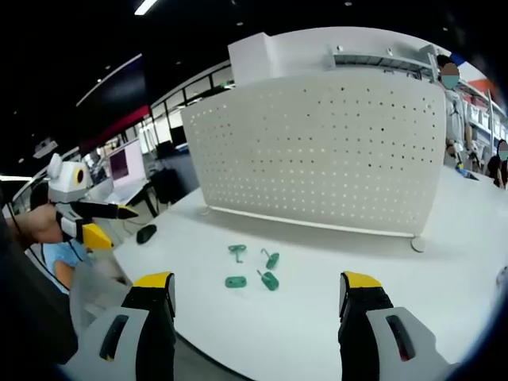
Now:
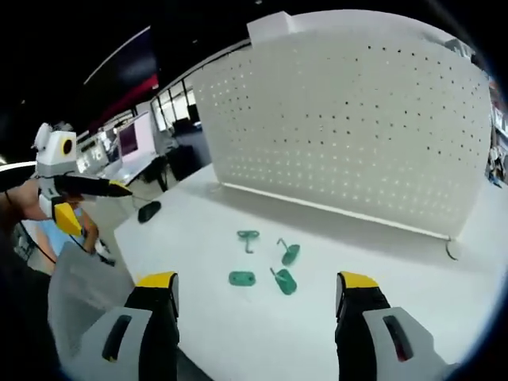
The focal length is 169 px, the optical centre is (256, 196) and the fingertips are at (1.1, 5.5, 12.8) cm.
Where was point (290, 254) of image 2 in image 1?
[272, 260]
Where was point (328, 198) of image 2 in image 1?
[300, 214]
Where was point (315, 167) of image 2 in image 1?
[287, 191]
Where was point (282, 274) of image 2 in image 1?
[267, 275]
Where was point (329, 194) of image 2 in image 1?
[301, 211]
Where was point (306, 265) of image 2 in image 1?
[286, 268]
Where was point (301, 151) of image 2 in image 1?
[275, 178]
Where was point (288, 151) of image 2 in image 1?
[265, 179]
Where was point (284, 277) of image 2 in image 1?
[269, 277]
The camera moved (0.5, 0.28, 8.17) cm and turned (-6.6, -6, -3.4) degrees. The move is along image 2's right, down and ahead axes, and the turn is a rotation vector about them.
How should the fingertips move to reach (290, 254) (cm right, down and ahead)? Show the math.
In image 1: (272, 260)
Lens distortion: too large to triangulate
Depth: about 27.0 cm
Right of the camera: about 5.7 cm
Down from the camera: about 9.8 cm
Offset = (right, down, depth) - fingertips = (5.7, 9.8, 27.0) - (1.1, 5.5, 12.8) = (4.6, 4.3, 14.2) cm
Between the fingers? no
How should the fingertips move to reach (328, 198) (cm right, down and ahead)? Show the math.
In image 1: (300, 214)
Lens distortion: small
Without the rotation = (300, 214) rotated by (6.6, 6, 3.4) degrees = (319, 198)
Parallax in x = 319 - 328 = -9 px, too small to triangulate
Depth: about 34.3 cm
Right of the camera: about 15.5 cm
Down from the camera: about 0.3 cm
Offset = (right, down, depth) - fingertips = (15.5, 0.3, 34.3) - (1.1, 5.5, 12.8) = (14.4, -5.2, 21.5) cm
Between the fingers? no
